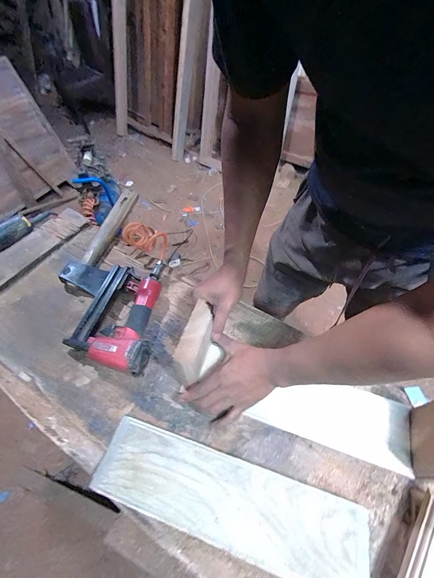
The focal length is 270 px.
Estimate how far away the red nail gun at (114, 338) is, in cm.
56.3
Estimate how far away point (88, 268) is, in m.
0.68
